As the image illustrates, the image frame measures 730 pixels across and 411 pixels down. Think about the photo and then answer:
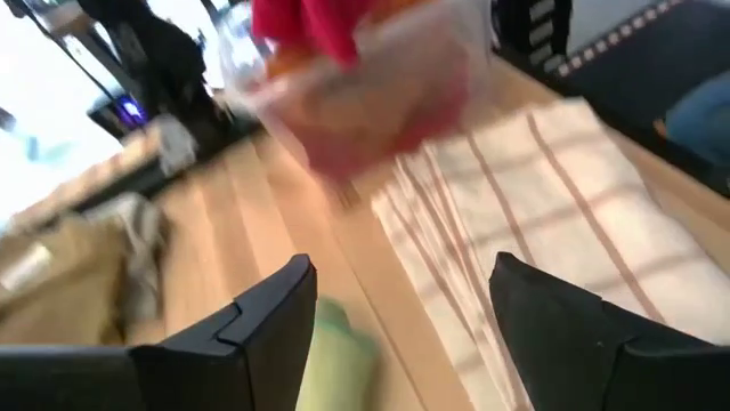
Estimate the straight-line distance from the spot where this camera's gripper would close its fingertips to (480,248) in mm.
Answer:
215

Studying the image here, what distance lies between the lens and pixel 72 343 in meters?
0.361

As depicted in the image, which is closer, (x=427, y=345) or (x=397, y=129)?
(x=427, y=345)

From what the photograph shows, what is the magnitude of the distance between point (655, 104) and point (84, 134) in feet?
11.519

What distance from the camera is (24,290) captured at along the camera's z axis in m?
0.363

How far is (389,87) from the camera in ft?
1.096

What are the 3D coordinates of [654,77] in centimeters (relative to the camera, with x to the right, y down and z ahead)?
(108.2, -50.2, 138.1)

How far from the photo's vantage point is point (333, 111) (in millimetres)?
331

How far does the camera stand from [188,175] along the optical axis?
0.521 m

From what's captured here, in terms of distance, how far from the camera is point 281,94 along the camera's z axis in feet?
0.971

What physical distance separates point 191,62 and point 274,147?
0.453 ft

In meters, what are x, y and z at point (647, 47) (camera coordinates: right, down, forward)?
(1.128, -0.656, 1.475)

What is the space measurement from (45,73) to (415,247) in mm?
3811

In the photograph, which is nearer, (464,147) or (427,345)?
(427,345)

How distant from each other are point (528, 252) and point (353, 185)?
19.6 centimetres

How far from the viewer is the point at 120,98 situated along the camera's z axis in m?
1.814

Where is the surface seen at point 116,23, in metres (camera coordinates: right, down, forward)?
(-0.263, -0.195, 0.381)

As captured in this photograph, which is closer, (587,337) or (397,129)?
(587,337)

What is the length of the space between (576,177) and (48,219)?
2.363 feet

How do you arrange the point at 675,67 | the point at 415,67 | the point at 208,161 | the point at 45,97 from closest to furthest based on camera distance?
1. the point at 415,67
2. the point at 208,161
3. the point at 675,67
4. the point at 45,97

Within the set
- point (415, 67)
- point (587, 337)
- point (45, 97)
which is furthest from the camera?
point (45, 97)

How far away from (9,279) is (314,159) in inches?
13.47

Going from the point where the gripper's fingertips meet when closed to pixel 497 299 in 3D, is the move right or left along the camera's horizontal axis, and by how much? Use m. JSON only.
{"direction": "right", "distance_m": 0.025}

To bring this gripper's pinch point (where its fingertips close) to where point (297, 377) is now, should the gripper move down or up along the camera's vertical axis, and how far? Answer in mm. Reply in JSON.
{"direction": "down", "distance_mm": 21}

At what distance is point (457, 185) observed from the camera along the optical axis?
33.8 cm

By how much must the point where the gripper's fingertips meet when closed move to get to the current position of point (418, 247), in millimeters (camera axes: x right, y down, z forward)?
(35, 15, 228)

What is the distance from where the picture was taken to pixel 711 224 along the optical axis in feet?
0.881
